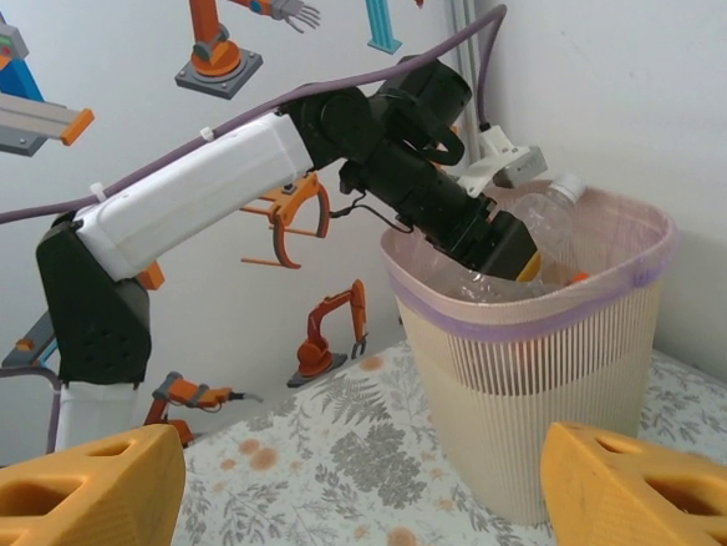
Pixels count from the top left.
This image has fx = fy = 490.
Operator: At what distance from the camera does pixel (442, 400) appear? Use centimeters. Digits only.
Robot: 51.1
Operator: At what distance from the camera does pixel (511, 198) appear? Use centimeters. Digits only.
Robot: 52.9
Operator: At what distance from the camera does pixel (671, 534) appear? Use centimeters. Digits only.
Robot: 5.8
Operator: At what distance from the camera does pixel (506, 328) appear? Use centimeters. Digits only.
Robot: 38.7
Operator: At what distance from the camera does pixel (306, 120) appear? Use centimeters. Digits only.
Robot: 38.2
